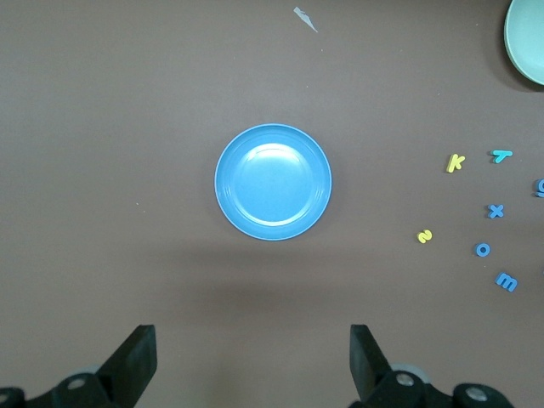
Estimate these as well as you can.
Question: Please estimate how far the blue plate @ (x=273, y=172) lies ahead of the gripper tips along its pointing axis.
A: 24.3 centimeters B: 41.7 centimeters C: 71.6 centimeters D: 122.9 centimeters
Answer: B

Question: Report the blue plate @ (x=273, y=172)'s offset above or below the gripper's aim line in the gripper's frame.
A: down by 8.8 centimeters B: up by 8.8 centimeters
Answer: B

Question: How far sideways must you move the gripper to be aligned with the blue plate @ (x=273, y=172)?
Answer: right by 0.7 centimeters

